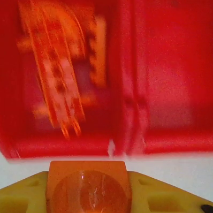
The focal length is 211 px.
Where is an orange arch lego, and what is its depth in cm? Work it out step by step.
Pixel: (88, 195)
Endpoints: (46, 198), (130, 198)
Apparent size = 130 - 46 = 84 px
Real size ~ 2.8 cm
Distance = focal length * real size / apparent size = 211 * 2.8 / 84 = 7.0 cm
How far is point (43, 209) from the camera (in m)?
0.063
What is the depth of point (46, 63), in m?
0.195
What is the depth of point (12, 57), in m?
0.206
